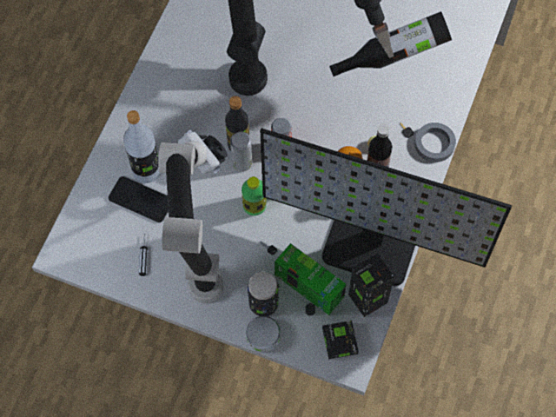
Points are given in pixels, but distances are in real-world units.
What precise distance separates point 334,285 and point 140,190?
58.9cm

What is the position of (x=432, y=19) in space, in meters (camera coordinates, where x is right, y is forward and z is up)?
(0.371, 2.779, 0.455)

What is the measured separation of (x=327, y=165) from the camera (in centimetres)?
262.5

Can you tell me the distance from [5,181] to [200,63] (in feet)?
3.307

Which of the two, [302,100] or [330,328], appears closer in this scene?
[330,328]

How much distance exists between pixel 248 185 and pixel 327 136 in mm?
327

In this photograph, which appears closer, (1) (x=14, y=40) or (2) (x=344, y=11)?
(2) (x=344, y=11)

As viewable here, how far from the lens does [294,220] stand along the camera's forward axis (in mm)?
3000

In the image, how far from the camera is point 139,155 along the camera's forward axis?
2895mm

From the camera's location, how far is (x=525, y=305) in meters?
3.668

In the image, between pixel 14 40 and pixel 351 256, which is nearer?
pixel 351 256

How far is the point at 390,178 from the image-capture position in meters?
2.576

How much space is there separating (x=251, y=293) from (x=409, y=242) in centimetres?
41.4

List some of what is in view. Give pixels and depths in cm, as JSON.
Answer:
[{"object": "bottle", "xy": [380, 147], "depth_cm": 289.6}]

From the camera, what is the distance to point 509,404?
139.26 inches

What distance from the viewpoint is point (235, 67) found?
314.9cm

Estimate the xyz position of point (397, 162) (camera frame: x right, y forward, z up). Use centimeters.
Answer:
(31.7, 306.6, 12.1)

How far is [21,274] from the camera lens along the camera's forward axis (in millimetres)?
3720
